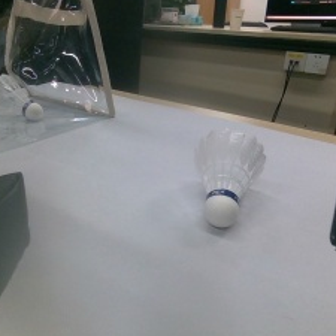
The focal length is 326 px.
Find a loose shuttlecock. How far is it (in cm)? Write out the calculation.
Location: (226, 169)
Endpoints: (195, 162), (247, 188)
Size in pixels = √((247 - 195)² + (188 - 162)²) = 58 px
Physical size ≈ 5.0 cm
Depth = focal length · physical size / size in pixels = 326 · 5.0 / 58 = 28.1 cm
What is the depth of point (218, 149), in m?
0.270
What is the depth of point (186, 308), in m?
0.178
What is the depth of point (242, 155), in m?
0.266
